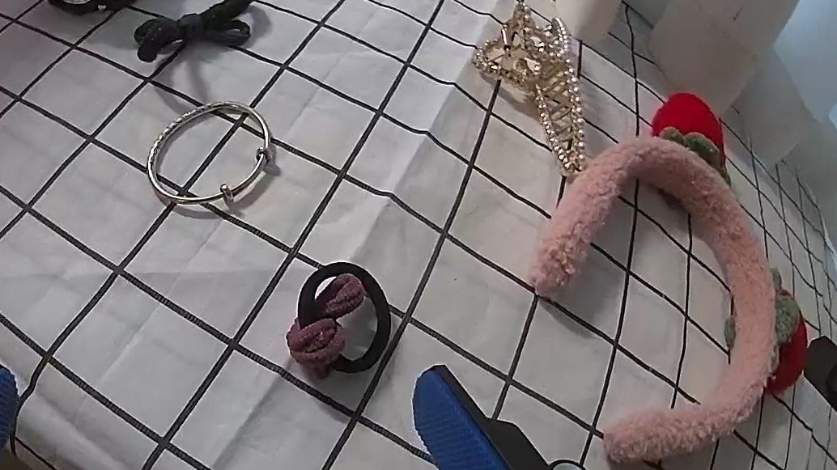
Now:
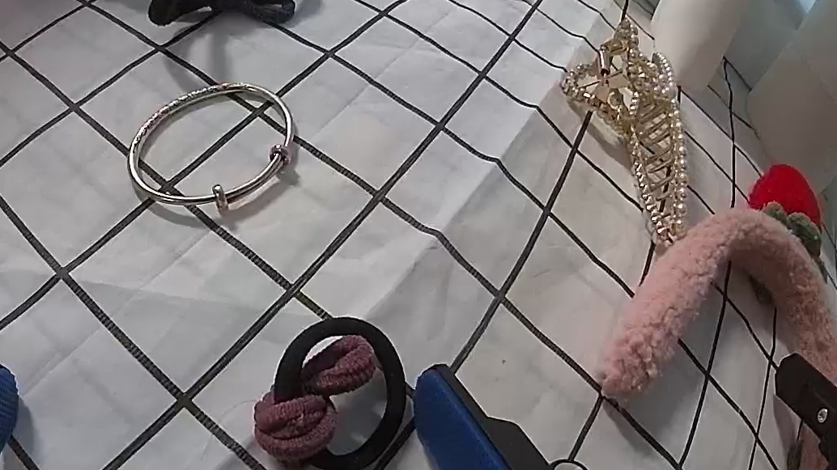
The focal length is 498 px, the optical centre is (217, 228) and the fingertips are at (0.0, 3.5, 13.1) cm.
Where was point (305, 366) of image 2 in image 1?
[316, 300]
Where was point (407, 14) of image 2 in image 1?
[340, 22]
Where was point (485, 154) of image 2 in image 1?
[417, 128]
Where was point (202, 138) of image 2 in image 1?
[200, 150]
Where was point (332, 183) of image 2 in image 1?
[305, 170]
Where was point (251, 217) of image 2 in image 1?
[251, 204]
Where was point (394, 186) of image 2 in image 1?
[352, 164]
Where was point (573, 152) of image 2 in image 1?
[488, 115]
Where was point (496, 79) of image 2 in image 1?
[419, 66]
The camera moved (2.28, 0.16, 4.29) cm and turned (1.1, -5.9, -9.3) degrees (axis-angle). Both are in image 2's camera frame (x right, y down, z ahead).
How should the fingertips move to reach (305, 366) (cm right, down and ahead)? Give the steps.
In image 1: (316, 300)
Lens distortion: small
Without the rotation = (316, 300) rotated by (-1.1, 5.9, 9.3) degrees = (357, 331)
Disparity in x = 357 - 305 = 52 px
Pixels from centre = 357 - 217 = 140 px
Depth = (focal length * move right - pixels from centre * move ahead) / disparity = (498 * 2.28 - 140 * 4.29) / 52 = (1135.44 - 600.6) / 52 = 534.84 / 52 = 10.3 cm
Right of the camera = (x - centre x) * depth / focal length = (305 - 217) * 10.3 / 498 = 1.8 cm
Down from the camera = (y - centre y) * depth / focal length = (366 - 228) * 10.3 / 498 = 2.9 cm
Offset = (right, down, depth) - fingertips = (1.8, 2.9, 10.3) - (0.0, 3.5, 13.1) = (1.8, -0.6, -2.8) cm
Would the fingertips close on that exact spot? maybe
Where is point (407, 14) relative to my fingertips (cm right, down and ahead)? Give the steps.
In image 1: (340, 22)
Lens distortion: too large to triangulate
Depth: about 18.0 cm
Right of the camera: about 7.8 cm
Down from the camera: about -8.8 cm
Offset = (right, down, depth) - fingertips = (7.8, -8.8, 18.0) - (0.0, 3.5, 13.1) = (7.8, -12.3, 4.9) cm
Would the fingertips close on that exact spot? no
